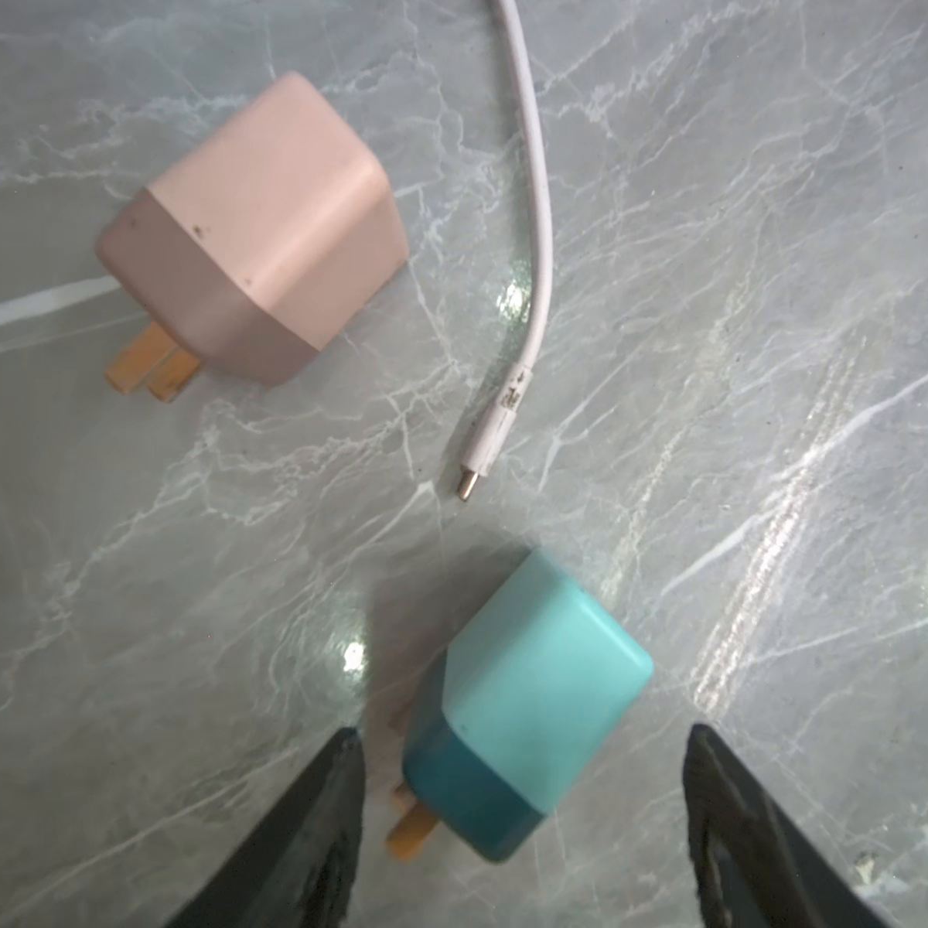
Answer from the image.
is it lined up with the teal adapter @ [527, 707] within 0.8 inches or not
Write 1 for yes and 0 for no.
1

